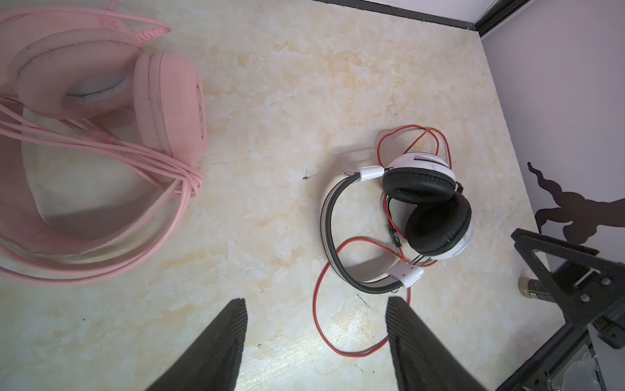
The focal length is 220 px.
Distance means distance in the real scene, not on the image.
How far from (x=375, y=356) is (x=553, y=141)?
0.640 meters

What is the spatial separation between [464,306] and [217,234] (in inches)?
17.33

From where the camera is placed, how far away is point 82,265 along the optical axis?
0.745 ft

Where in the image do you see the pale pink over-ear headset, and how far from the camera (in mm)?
(165,106), 185 mm

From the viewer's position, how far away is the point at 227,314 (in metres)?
0.084

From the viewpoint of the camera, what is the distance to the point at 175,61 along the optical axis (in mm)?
195

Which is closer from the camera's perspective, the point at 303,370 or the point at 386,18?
the point at 303,370

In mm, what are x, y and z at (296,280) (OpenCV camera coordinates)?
(-21, 105, 303)

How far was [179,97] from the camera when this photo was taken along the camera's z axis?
0.190m

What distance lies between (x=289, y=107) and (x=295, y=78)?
0.162ft

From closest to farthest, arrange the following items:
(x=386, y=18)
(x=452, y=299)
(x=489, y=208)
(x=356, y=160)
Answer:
(x=356, y=160), (x=452, y=299), (x=386, y=18), (x=489, y=208)

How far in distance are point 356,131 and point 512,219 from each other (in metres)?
0.428

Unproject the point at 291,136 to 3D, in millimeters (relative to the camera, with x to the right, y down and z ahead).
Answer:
(-31, -84, 327)

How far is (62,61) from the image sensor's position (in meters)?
0.165

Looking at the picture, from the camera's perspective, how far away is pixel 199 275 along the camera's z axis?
262mm

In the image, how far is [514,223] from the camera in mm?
503

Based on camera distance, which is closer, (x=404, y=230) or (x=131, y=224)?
(x=131, y=224)

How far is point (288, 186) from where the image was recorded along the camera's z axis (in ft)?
1.036
